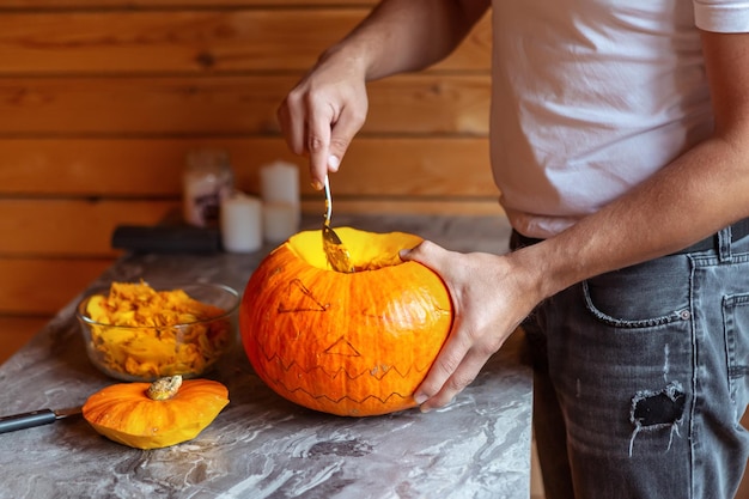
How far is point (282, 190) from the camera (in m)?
1.91
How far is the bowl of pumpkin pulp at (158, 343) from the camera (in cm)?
118.9
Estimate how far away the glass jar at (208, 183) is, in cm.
190.2
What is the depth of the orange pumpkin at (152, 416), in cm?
104.3
